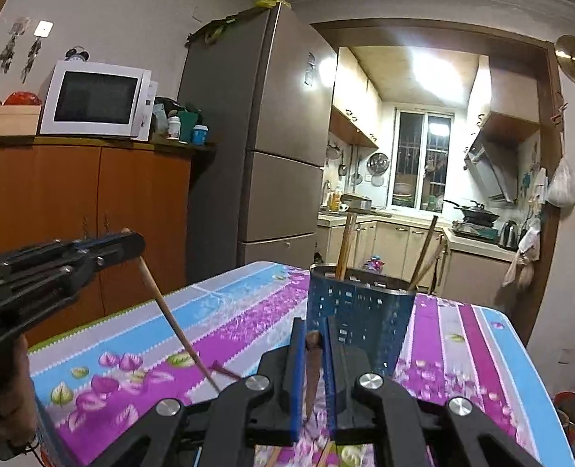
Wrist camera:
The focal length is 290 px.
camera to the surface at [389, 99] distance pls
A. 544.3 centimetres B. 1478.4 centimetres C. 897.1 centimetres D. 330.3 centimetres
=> D. 330.3 centimetres
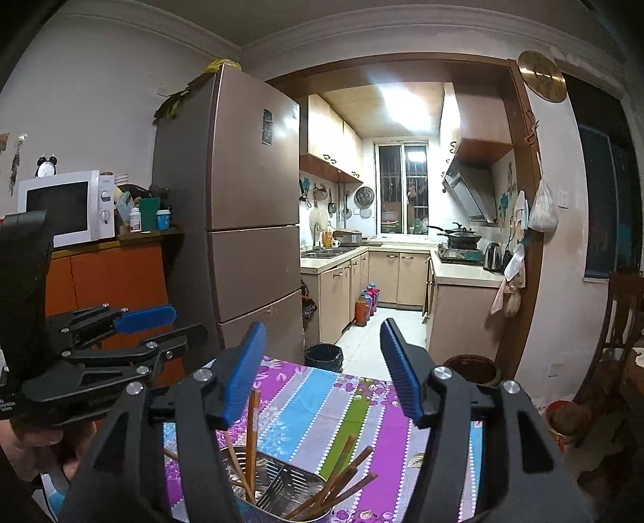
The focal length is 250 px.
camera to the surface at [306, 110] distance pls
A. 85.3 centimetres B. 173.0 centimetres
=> B. 173.0 centimetres
